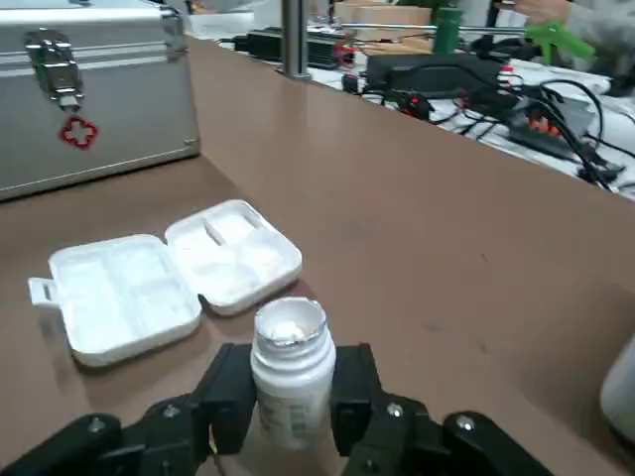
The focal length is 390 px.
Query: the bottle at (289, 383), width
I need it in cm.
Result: 2.6
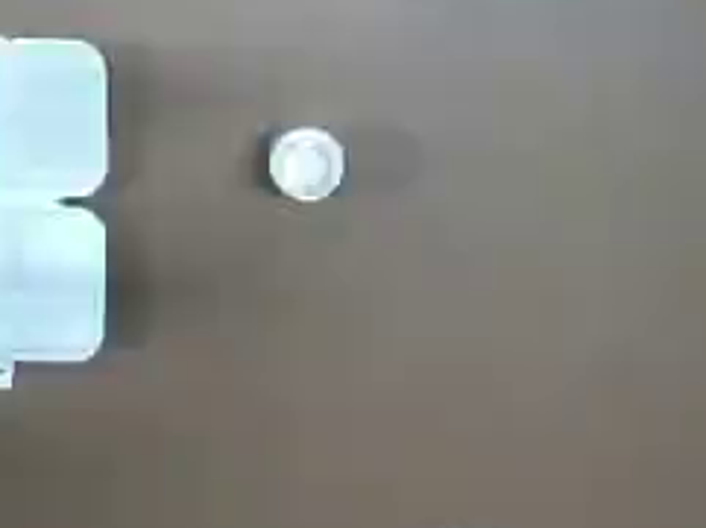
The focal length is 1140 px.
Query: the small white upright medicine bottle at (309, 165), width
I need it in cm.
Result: 3.3
